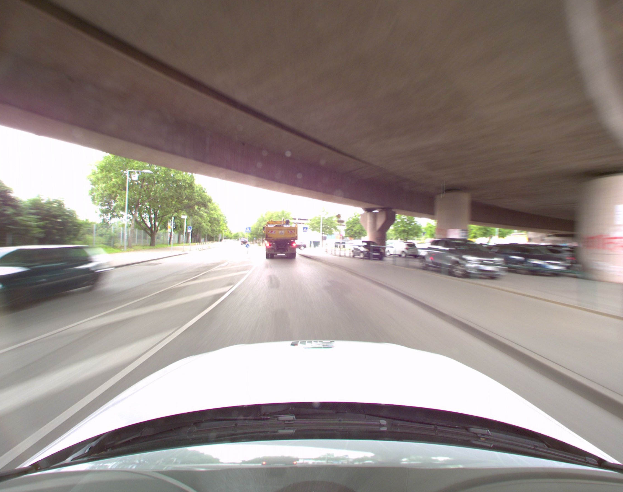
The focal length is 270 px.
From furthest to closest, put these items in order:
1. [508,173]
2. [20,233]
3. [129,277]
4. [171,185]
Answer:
[171,185] > [20,233] > [508,173] > [129,277]

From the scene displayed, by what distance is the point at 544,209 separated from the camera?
23096 mm

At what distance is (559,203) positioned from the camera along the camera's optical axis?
65.6 feet

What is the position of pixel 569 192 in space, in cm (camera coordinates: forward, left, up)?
(1644, -1574, 323)

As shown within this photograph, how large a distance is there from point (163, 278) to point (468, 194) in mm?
17676

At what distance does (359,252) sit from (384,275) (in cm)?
1085

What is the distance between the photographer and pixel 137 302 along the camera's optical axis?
6.80m

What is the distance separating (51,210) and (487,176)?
2722cm

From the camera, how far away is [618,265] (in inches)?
438

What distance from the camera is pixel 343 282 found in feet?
31.2

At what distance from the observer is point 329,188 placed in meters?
22.1

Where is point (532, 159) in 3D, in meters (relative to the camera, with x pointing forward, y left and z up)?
(11.35, -9.33, 3.62)

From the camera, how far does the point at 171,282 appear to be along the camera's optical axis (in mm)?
9853

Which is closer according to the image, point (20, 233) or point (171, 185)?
point (20, 233)

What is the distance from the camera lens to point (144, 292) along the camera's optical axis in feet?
26.3

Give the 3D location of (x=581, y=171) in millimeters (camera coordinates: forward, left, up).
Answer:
(12383, -12390, 3389)

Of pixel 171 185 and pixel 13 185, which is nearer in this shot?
pixel 13 185

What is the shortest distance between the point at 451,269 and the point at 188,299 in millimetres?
9600

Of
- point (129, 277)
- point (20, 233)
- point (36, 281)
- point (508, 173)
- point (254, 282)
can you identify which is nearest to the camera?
point (36, 281)

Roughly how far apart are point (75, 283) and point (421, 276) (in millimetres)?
10946

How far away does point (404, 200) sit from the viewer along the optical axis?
90.8 feet

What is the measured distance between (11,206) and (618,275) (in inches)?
1215

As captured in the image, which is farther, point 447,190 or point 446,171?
point 447,190
